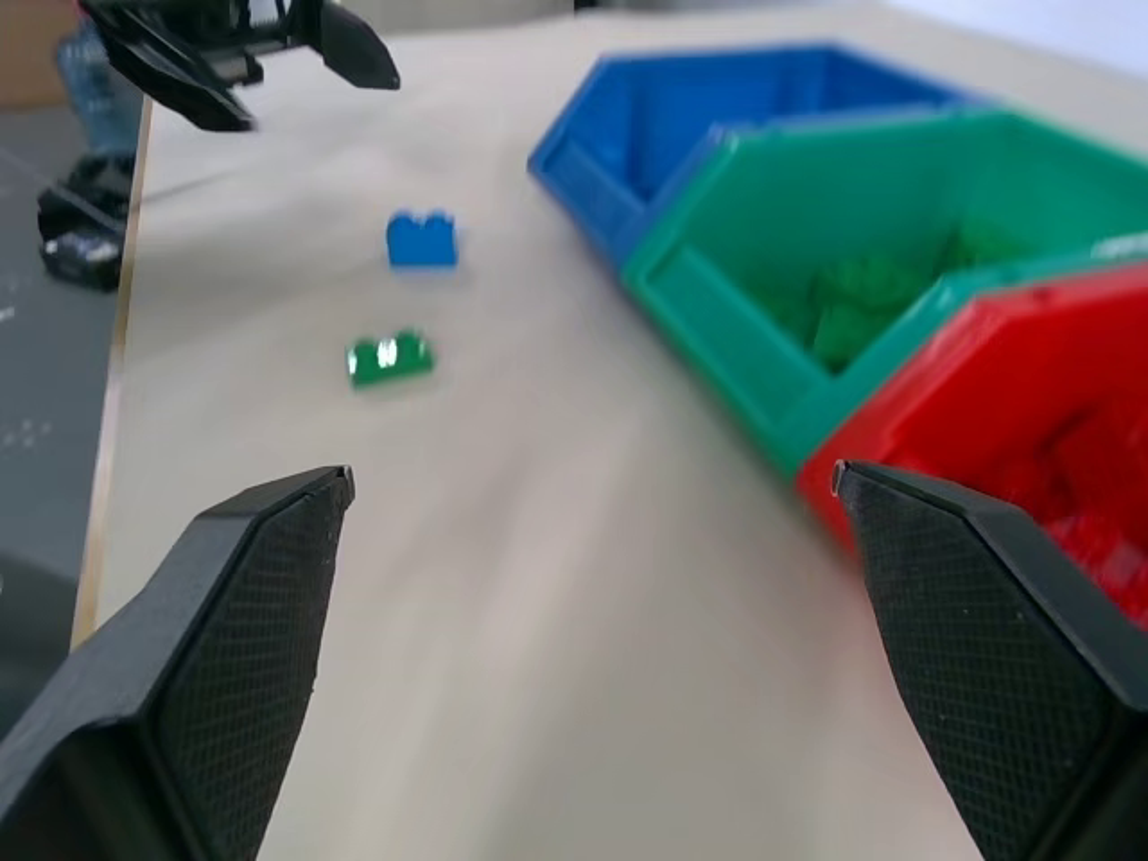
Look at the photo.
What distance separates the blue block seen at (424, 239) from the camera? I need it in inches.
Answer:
The blue block seen at (424, 239) sits about 13.2in away.
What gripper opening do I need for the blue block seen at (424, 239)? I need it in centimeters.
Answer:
Approximately 3.3cm.
